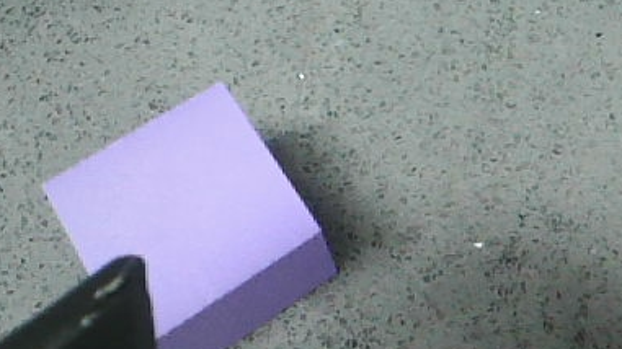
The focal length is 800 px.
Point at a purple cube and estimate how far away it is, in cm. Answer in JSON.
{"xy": [190, 193], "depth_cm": 24.0}
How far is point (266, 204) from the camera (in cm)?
23.9
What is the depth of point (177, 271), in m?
0.231
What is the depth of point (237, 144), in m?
0.247
